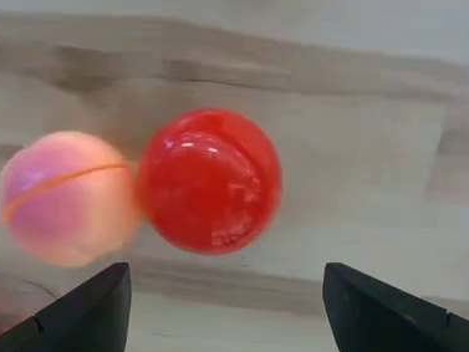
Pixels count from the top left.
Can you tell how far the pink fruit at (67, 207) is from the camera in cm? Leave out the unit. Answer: 14.1
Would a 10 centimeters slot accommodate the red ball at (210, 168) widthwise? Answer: Yes.
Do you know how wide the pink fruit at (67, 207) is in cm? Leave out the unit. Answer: 5.0
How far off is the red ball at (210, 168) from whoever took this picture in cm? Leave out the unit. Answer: 13.7
